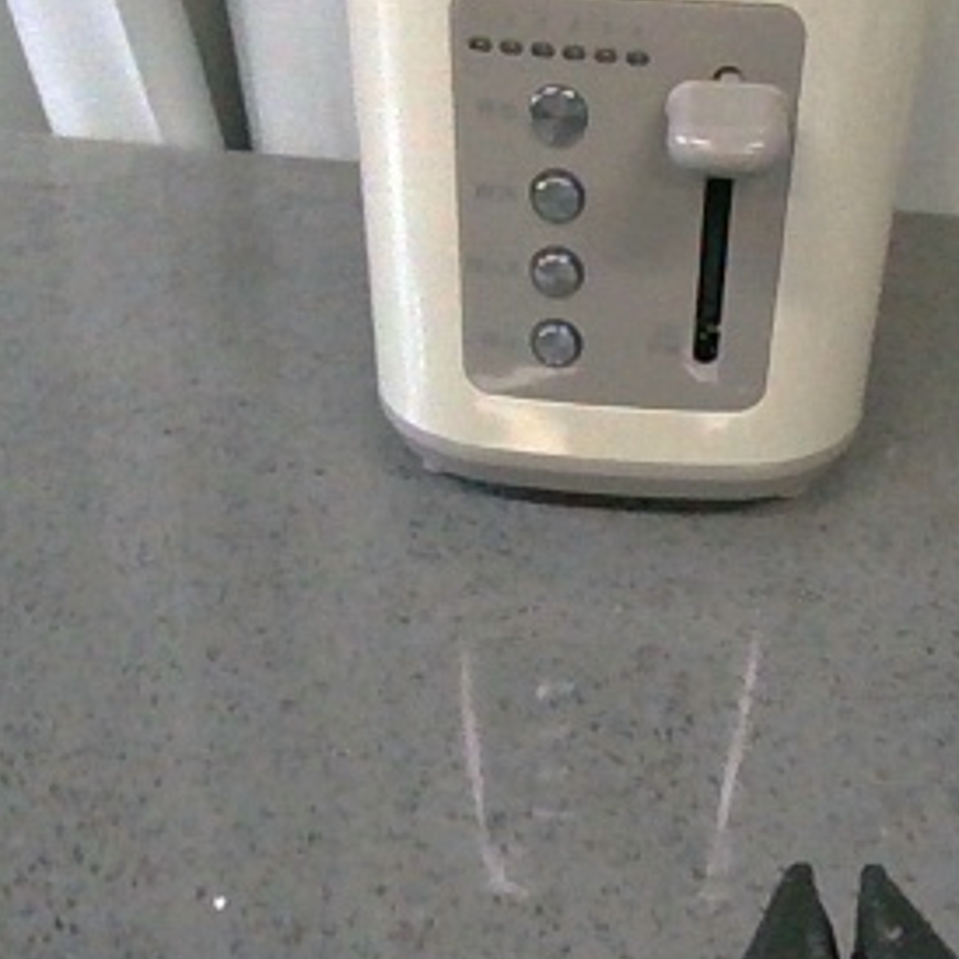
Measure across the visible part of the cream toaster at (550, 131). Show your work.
Real span ≈ 14.4 cm
Opposite edges: (358, 131), (904, 131)
Apparent span = 904 − 358 = 546 px
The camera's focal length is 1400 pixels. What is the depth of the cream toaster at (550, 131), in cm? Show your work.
Distance from the camera = focal length × real span ÷ apparent span = 1400 × 14.4 ÷ 546 = 36.9 cm
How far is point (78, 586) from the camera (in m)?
0.415
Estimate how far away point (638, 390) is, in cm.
39.7
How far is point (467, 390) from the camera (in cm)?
40.1
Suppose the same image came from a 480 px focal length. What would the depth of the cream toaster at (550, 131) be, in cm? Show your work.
Distance from the camera = focal length × real span ÷ apparent span = 480 × 14.4 ÷ 546 = 12.7 cm
